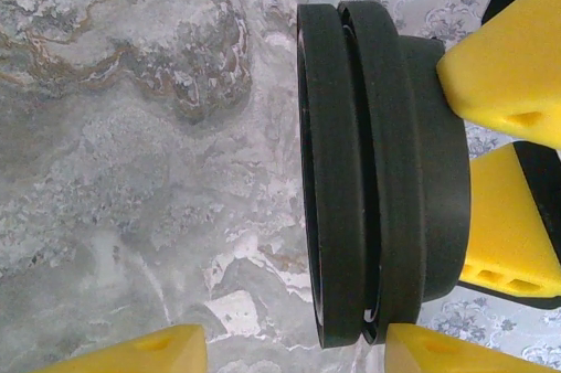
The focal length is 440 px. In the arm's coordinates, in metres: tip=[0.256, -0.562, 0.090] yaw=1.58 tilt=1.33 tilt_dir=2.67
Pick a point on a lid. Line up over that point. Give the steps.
Lid: pixel (372, 156)
Going straight down, the gripper lands at: (295, 347)
Offset right in the picture ≈ -0.021 m (as if seen from straight overhead; perspective puts the point's pixel right of the landing spot)
Offset up in the picture ≈ 0.028 m
Picture right, in the arm's axes = (cos(yaw), sin(yaw)) = (cos(1.58), sin(1.58)) = (-0.009, 1.000)
Picture up, in the arm's axes = (-sin(yaw), cos(yaw)) = (-1.000, -0.009)
Move = offset right × picture right + offset up × picture up = -0.021 × (-0.009, 1.000) + 0.028 × (-1.000, -0.009) = (-0.028, -0.021) m
Goal = tip + move = (0.256, -0.562) + (-0.028, -0.021) = (0.228, -0.583) m
Length of the move = √((-0.028)² + (-0.021)²) = 0.035 m
Already lined up (within 0.02 m)? 0.035 ≥ 0.02, so no
